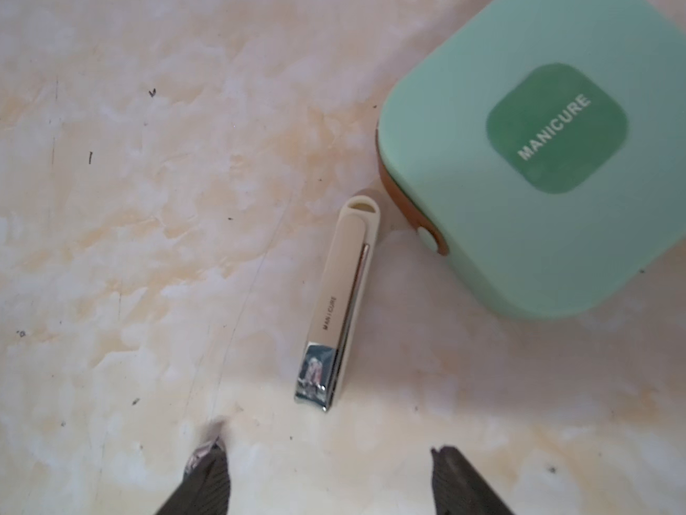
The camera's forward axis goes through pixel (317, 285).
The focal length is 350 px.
xyz of the large clipper relative to the camera, in centimeters, axes x forward, y left, z up.
(15.7, -0.6, -0.9)

